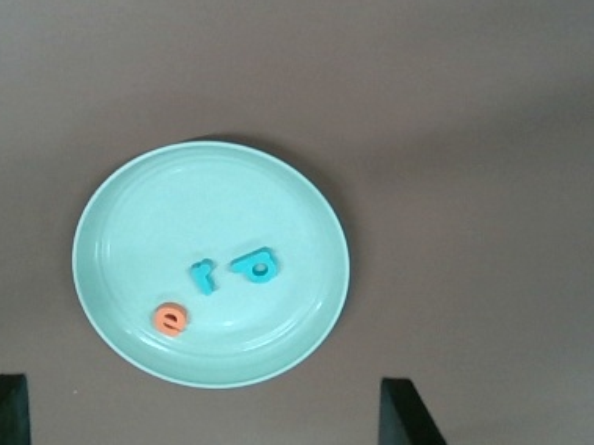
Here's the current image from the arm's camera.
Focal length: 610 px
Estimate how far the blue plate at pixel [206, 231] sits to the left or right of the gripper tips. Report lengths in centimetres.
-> left: 1.9 centimetres
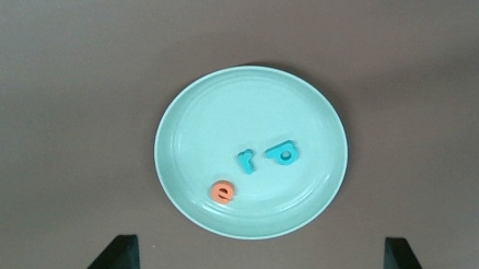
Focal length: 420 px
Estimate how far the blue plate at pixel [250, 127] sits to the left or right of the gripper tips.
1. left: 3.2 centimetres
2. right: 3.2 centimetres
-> 1
